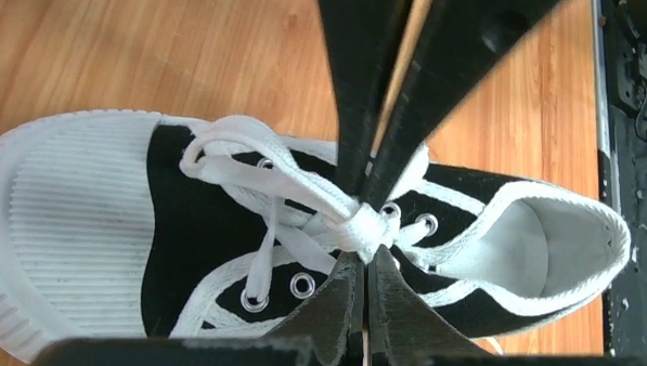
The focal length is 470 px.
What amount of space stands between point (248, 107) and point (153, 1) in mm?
58

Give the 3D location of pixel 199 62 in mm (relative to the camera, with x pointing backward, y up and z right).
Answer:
(-211, 52, -53)

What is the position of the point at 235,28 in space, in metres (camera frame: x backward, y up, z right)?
(-0.224, 0.071, -0.040)

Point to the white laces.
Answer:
(367, 227)

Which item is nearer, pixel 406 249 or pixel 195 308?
pixel 195 308

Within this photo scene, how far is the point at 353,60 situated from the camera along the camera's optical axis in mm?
97

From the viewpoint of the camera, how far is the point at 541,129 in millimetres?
321

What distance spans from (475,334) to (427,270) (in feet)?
0.113

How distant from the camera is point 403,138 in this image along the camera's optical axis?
0.111 meters

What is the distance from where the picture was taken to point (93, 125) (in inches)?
5.81

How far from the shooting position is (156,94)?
19.9cm

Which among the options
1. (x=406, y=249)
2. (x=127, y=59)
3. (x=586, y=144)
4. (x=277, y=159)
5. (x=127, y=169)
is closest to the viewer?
(x=277, y=159)

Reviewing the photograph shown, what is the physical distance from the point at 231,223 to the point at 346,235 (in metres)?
0.054

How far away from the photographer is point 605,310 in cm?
31.3

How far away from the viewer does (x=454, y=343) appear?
7.3 cm

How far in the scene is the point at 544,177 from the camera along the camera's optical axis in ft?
1.015

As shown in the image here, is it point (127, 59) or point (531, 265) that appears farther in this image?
point (531, 265)

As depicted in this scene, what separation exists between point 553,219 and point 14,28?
0.234 meters
